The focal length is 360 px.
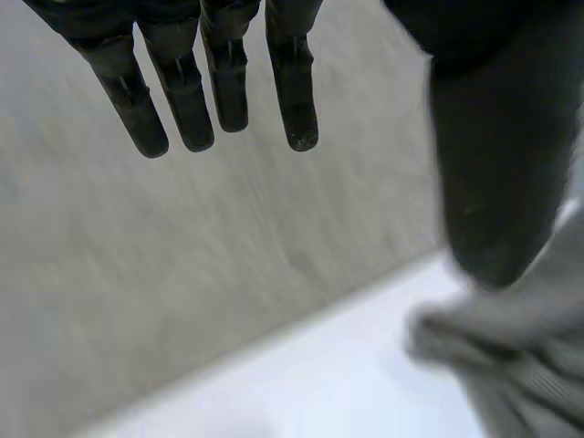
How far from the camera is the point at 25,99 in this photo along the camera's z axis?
1.552 feet

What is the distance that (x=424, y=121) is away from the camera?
716mm

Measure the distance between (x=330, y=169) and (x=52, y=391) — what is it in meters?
0.535

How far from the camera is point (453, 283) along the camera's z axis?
0.588 metres

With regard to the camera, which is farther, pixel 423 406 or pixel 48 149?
pixel 48 149

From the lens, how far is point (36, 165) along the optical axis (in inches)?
18.82

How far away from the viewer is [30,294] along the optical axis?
1.563ft

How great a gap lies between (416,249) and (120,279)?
0.530 m

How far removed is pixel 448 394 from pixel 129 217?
462 mm

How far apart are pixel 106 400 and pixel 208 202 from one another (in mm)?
322

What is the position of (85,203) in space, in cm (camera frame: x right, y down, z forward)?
(-29.1, -2.7, 49.9)

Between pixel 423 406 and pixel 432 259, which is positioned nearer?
pixel 423 406

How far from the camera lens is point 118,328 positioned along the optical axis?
0.515 m

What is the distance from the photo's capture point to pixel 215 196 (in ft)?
1.856

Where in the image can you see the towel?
(520, 357)

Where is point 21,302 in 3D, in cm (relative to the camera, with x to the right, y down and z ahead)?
(-36.2, 10.7, 47.3)

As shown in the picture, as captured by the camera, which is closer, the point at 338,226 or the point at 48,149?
the point at 48,149

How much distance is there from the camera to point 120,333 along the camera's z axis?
1.694 feet
